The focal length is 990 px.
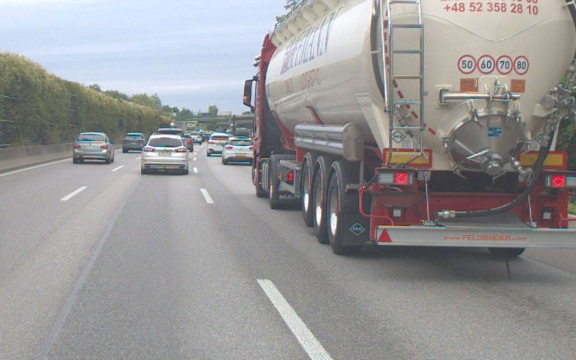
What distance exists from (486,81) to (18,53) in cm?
3797

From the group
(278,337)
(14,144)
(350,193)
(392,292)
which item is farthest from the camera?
(14,144)

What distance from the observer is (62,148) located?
2173 inches

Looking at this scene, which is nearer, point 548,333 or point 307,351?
point 307,351

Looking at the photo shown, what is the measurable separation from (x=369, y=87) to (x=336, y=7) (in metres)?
3.47

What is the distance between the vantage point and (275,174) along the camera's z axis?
21.3 metres

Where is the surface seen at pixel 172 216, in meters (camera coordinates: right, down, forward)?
(-2.16, 0.65, 18.42)

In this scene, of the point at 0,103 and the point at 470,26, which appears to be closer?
the point at 470,26

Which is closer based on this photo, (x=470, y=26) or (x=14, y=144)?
(x=470, y=26)

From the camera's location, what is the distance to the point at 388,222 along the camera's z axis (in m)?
10.2

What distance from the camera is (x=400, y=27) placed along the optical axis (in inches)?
399

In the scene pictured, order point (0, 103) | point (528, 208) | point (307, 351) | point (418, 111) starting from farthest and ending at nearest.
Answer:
point (0, 103)
point (528, 208)
point (418, 111)
point (307, 351)

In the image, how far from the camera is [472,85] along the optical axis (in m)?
9.93

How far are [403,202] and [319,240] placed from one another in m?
4.47

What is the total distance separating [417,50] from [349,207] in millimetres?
3079

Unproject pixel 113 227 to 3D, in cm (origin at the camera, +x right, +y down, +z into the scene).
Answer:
(-288, 75, 1622)

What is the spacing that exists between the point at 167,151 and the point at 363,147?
980 inches

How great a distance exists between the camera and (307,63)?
16.0 metres

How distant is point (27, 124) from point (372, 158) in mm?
37646

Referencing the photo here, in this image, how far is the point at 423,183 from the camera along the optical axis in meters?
9.96

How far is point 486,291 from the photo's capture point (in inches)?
403

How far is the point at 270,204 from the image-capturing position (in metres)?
22.0

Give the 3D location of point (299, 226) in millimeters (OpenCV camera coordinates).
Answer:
(191, 741, 17002)
